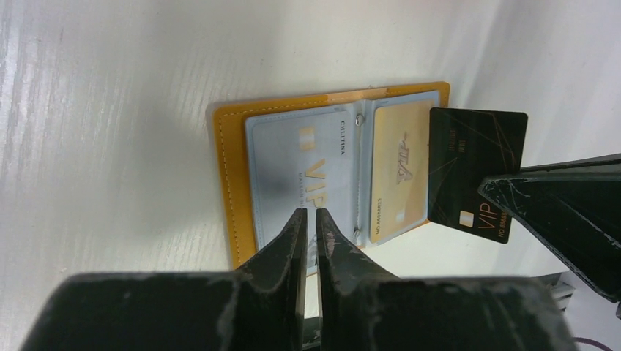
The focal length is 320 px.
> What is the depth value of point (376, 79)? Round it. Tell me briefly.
The camera sees point (376, 79) at a depth of 18 cm.
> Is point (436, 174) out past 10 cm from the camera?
yes
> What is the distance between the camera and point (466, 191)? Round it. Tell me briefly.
The distance between the lens and point (466, 191) is 20 cm.
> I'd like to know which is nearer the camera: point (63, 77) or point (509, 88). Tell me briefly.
Comparing point (63, 77) with point (509, 88), the nearer to the camera is point (63, 77).
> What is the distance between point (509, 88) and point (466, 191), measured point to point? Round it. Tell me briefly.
Between point (509, 88) and point (466, 191), the distance is 12 cm.
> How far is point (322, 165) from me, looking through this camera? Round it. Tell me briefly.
Looking through the camera, point (322, 165) is about 17 cm away.
